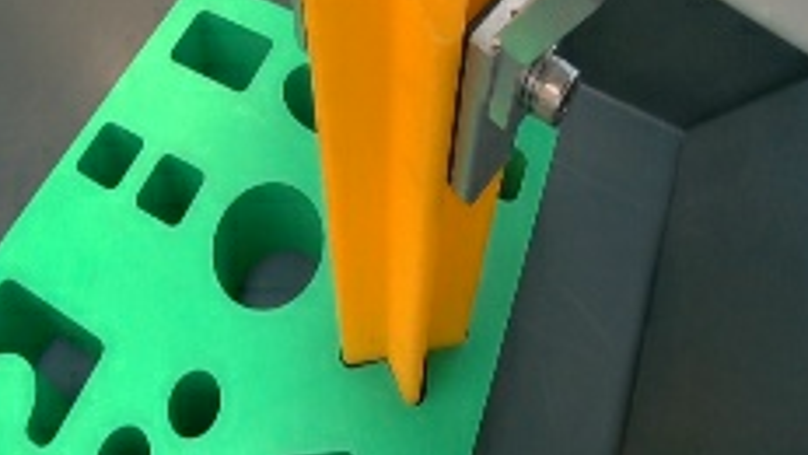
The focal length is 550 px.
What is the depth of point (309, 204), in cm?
27.4
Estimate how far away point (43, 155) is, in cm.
34.7
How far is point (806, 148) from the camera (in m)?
0.267
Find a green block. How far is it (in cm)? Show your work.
Location: (187, 421)
Opposite edges: (13, 227), (472, 435)
Size in pixels = √((472 - 13)² + (435 - 227)²) = 504 px
Physical size ≈ 22.9 cm
Depth = focal length × physical size / size in pixels = 550 × 22.9 / 504 = 25.0 cm
